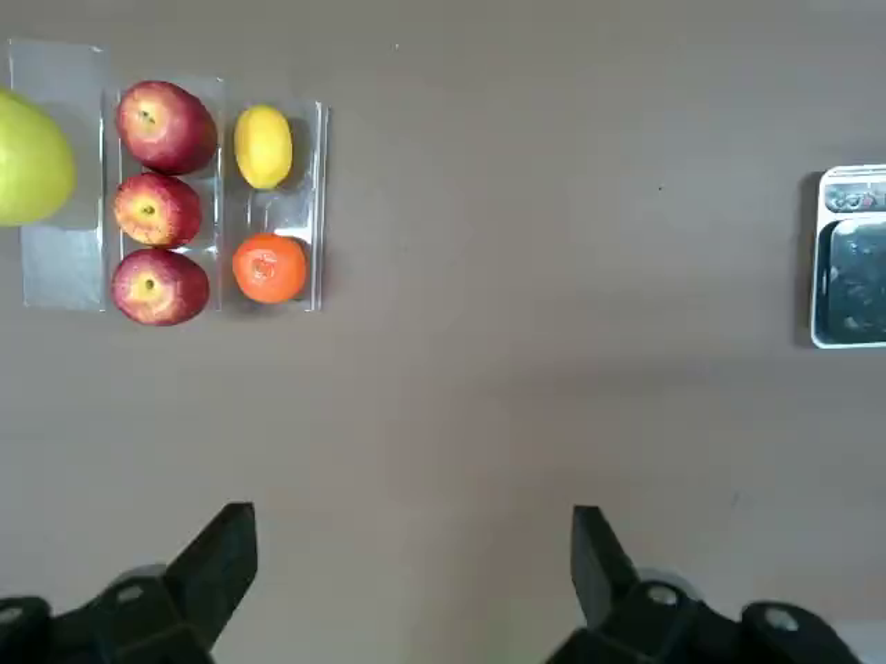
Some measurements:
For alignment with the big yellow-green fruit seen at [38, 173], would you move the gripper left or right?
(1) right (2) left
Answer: 2
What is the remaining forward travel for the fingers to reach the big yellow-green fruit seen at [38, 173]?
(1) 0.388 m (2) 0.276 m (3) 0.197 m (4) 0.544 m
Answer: 2
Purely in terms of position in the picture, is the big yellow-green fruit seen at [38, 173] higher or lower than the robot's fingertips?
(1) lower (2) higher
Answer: 2
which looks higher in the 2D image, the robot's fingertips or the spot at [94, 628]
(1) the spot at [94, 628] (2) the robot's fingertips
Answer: 2
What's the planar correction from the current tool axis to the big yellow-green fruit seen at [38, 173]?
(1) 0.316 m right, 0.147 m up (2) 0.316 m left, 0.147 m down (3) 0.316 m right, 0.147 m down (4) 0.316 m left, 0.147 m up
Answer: 4
